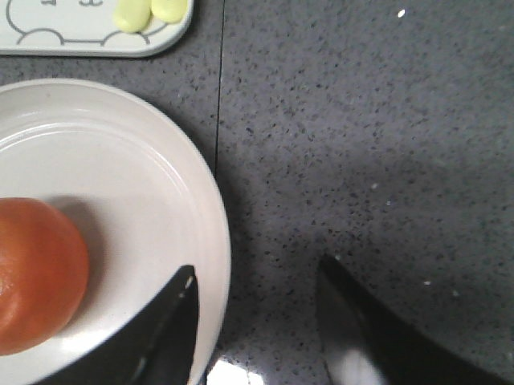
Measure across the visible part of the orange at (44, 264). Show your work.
True size ≈ 6.2 cm
Endpoints: (44, 203), (44, 340)
Size in the image = 340 - 203 = 137 px
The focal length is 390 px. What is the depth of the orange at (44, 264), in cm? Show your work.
Distance from the camera = focal length × true size / size in the image = 390 × 6.2 / 137 = 17.6 cm
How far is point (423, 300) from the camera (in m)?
0.203
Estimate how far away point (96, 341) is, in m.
0.208
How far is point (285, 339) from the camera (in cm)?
20.2
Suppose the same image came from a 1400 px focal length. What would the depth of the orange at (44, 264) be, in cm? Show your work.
Distance from the camera = focal length × true size / size in the image = 1400 × 6.2 / 137 = 63.4 cm
